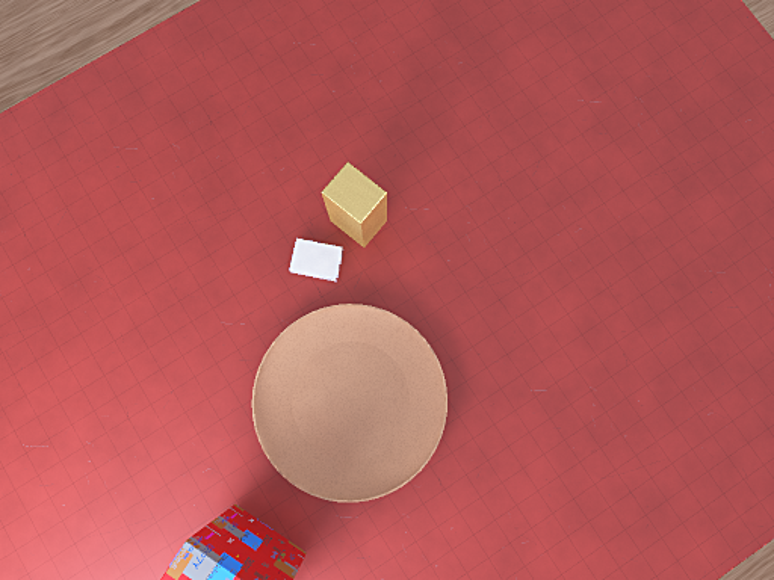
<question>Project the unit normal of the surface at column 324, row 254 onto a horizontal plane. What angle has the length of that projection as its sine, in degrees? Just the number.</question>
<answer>0</answer>
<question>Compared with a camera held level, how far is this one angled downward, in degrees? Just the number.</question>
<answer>81</answer>
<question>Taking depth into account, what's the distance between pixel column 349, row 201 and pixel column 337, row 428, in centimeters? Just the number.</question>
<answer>26.1</answer>
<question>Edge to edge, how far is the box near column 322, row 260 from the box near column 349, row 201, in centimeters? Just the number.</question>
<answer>1.8</answer>
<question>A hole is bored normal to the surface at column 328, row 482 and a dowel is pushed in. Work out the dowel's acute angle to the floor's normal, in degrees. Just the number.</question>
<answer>27</answer>
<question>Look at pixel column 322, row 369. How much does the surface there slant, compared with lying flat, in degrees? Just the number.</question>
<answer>0</answer>
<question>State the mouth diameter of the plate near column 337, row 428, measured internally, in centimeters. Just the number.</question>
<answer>21.5</answer>
